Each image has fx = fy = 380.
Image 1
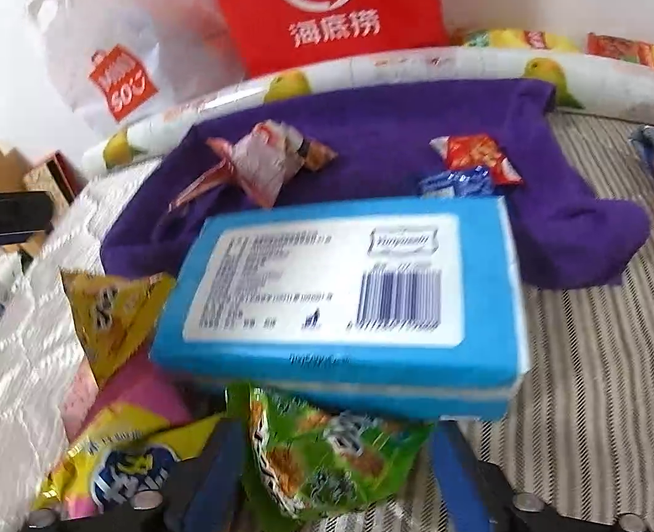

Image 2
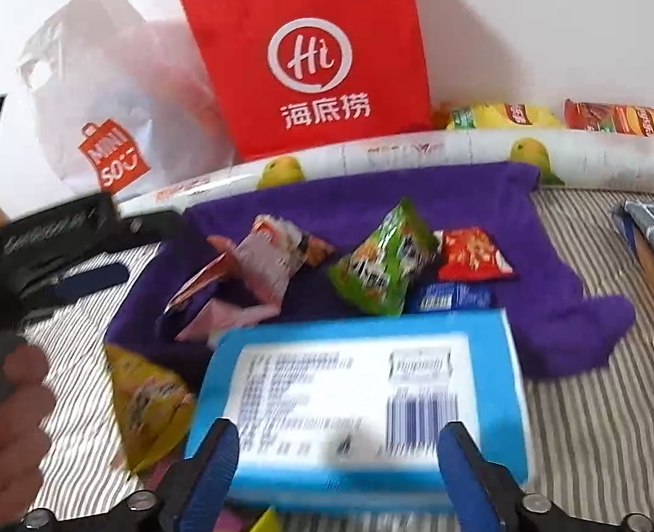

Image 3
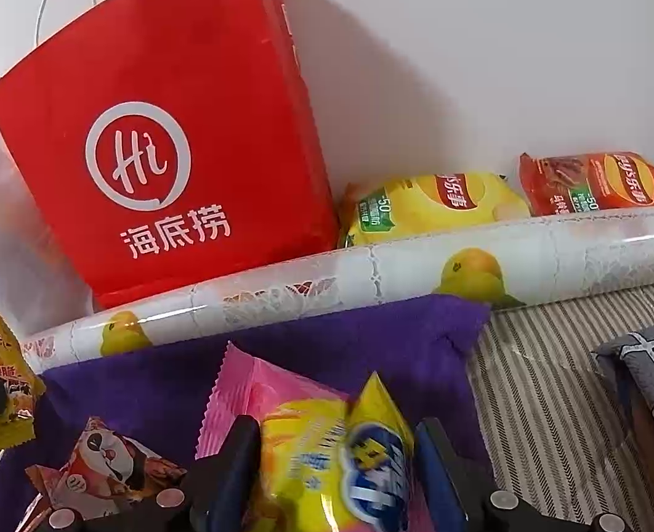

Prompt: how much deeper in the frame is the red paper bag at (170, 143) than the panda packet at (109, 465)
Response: 6.4 cm, approximately.

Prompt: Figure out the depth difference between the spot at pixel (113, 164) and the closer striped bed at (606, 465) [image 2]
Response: 27.7 cm more distance.

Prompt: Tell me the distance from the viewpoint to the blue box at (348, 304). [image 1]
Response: It's about 14.0 cm away.

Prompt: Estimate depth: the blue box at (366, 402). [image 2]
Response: About 15.3 cm.

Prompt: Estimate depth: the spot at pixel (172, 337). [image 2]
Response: Roughly 28.5 cm.

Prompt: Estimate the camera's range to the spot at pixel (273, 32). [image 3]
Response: 19.7 cm or so.

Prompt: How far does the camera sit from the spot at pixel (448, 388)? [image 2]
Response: 14.9 cm.

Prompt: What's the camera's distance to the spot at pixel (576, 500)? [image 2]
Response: Approximately 13.7 cm.

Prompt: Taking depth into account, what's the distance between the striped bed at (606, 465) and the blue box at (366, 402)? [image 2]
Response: Best guess: 14.6 cm.

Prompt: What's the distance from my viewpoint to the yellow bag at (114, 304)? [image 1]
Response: 17.3 cm, roughly.

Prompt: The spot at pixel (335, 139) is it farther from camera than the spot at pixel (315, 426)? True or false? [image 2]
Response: True.

